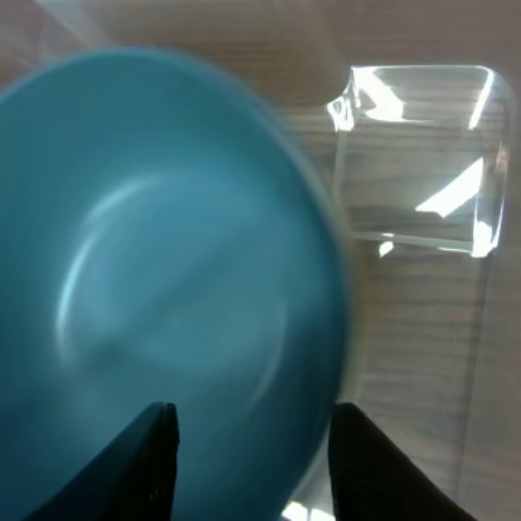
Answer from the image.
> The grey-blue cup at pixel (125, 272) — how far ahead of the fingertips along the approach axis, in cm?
Approx. 12.5 cm
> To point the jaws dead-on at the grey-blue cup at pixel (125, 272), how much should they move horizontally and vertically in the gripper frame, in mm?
Left 57 mm, down 26 mm
